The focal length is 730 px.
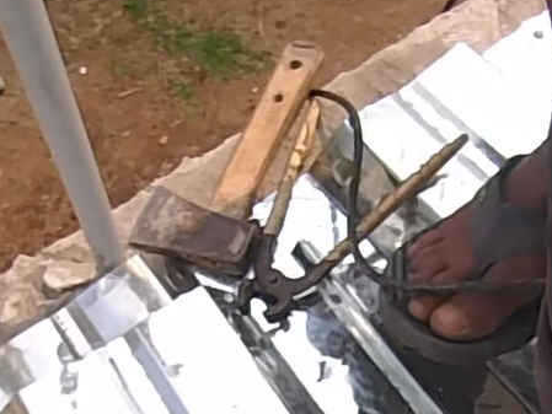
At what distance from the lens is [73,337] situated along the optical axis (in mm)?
511

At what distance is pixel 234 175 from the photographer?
0.60 m

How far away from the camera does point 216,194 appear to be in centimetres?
59.1

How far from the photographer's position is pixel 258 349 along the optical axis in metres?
0.54

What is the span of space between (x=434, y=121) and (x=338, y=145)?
0.267 ft

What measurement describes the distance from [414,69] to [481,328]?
29.9 cm

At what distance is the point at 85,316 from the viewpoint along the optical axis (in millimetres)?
517

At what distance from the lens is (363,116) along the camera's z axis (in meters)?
0.60

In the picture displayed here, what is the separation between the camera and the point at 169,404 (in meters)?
0.47

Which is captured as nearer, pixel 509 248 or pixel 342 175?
pixel 509 248

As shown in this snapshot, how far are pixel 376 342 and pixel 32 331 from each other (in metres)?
0.25

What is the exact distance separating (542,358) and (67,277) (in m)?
0.37

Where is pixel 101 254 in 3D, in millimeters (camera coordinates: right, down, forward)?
(-124, 34, 515)

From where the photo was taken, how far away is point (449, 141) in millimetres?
587

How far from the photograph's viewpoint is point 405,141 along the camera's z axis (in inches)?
23.00

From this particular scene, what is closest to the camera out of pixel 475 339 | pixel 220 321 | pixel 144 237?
pixel 475 339

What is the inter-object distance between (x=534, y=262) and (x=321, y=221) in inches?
7.62

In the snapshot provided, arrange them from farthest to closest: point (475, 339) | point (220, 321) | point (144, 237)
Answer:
1. point (144, 237)
2. point (220, 321)
3. point (475, 339)

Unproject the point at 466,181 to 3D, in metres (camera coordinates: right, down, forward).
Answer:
(0.145, -0.020, 0.569)

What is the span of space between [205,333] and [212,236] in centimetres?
8.7

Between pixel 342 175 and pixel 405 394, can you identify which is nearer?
pixel 405 394

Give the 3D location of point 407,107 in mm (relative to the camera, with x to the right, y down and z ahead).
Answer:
(109, -83, 612)

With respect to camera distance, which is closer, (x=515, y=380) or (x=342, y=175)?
(x=515, y=380)
